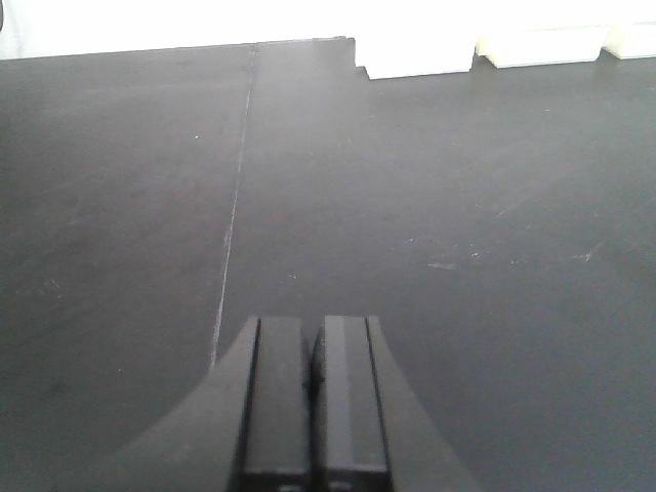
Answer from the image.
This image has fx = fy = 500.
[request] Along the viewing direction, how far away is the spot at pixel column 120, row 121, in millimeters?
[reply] 561
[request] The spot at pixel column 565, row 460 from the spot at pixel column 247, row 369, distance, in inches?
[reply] 8.0
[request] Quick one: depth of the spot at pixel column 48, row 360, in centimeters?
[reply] 28.9
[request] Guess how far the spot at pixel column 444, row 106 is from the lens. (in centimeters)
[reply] 54.3
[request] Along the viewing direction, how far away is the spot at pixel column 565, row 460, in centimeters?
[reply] 22.9
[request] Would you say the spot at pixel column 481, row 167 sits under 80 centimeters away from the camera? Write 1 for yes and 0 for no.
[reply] 1
